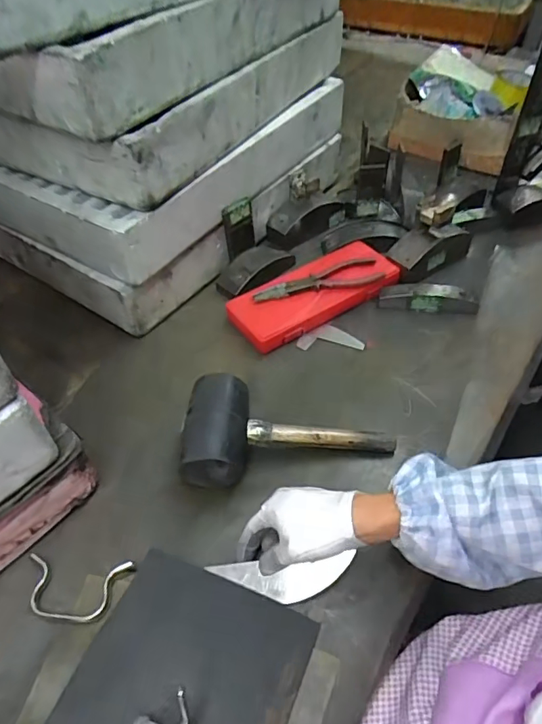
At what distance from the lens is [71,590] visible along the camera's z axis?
1.579ft

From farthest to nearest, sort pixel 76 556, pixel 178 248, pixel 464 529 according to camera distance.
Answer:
pixel 178 248 > pixel 76 556 > pixel 464 529

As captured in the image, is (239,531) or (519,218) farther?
(519,218)

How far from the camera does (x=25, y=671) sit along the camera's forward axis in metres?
0.44

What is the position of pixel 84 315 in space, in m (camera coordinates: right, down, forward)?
(-0.286, -0.071, 0.775)

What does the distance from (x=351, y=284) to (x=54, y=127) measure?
0.42m

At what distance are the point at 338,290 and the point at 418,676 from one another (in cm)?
47.6

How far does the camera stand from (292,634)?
45.0 centimetres

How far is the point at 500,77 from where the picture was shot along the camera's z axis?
1128 mm

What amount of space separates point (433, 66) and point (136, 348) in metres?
0.94

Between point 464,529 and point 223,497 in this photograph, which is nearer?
point 464,529

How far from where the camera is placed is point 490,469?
44.1cm

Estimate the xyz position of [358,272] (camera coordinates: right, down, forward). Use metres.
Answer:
(0.130, -0.133, 0.751)

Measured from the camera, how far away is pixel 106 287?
0.67 meters

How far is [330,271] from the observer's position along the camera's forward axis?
74.9cm

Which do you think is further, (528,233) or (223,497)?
(528,233)

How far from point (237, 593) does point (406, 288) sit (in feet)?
1.54

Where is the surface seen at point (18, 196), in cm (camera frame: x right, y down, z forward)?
(-33.1, -21.6, 66.5)

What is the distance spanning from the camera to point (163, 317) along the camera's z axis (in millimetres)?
745

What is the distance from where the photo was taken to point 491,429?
0.59m

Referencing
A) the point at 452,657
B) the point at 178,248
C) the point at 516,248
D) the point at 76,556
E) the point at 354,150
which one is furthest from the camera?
the point at 354,150

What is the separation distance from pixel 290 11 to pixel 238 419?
0.58 metres

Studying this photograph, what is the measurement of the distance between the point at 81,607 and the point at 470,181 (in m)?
0.92
